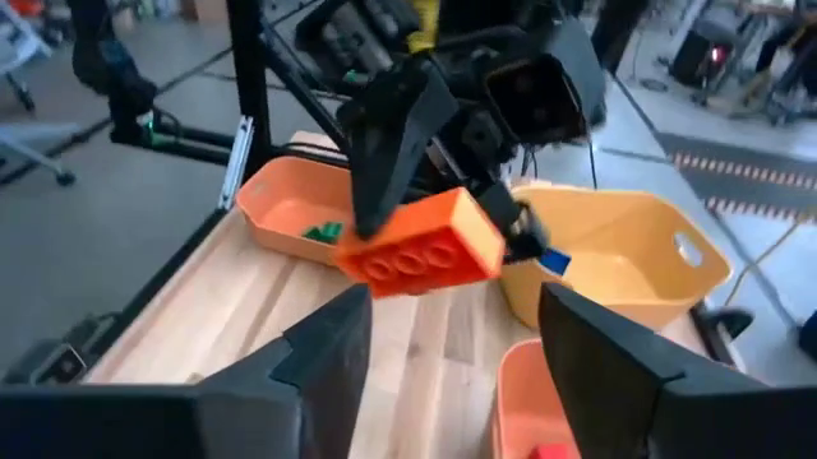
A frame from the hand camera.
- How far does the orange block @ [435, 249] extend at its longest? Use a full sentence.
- The longest measurement of the orange block @ [435, 249] is around 65 mm.
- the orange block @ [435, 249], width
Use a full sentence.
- The width across the orange block @ [435, 249] works out to 35 mm.
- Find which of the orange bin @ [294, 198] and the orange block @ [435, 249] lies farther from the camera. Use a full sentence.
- Checking the orange bin @ [294, 198] against the orange block @ [435, 249], the farther from the camera turns out to be the orange bin.
